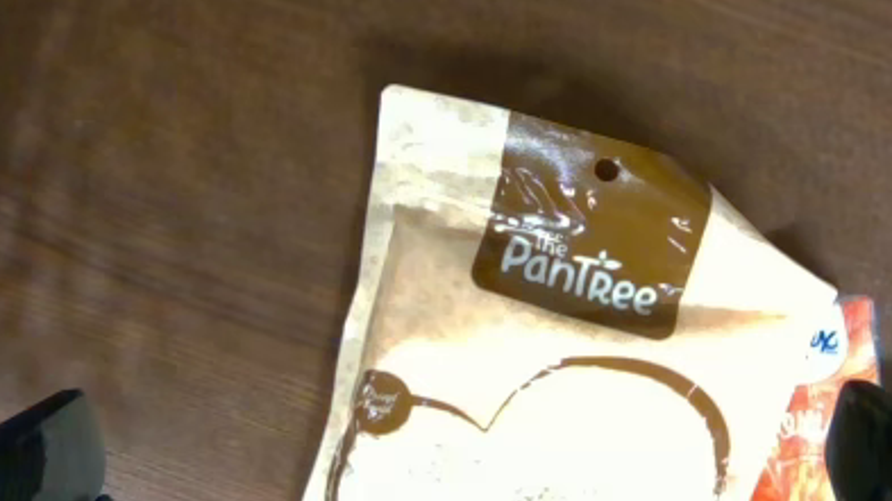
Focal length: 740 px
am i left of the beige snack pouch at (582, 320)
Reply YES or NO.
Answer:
YES
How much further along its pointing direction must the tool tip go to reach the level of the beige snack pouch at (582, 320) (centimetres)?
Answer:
Around 12.7 centimetres to go.
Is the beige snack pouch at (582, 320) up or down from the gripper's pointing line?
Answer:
Move down.
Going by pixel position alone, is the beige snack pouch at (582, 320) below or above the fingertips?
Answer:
In the image, the beige snack pouch at (582, 320) is above the fingertips.
